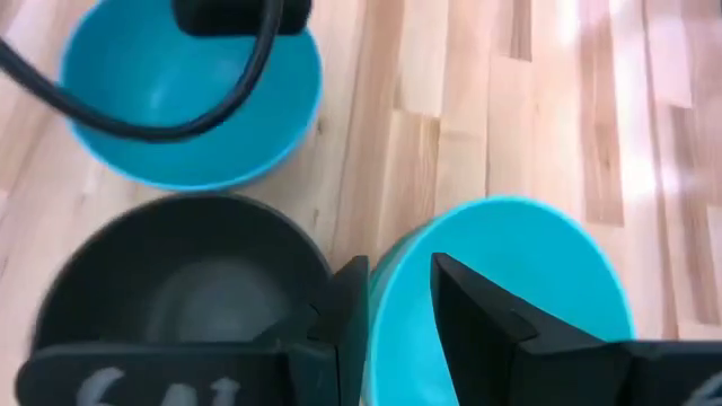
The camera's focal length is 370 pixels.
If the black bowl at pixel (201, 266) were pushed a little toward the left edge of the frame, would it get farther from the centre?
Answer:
yes
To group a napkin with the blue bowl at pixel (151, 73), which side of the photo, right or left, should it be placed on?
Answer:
left
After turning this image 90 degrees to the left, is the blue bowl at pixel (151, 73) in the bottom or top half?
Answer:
bottom
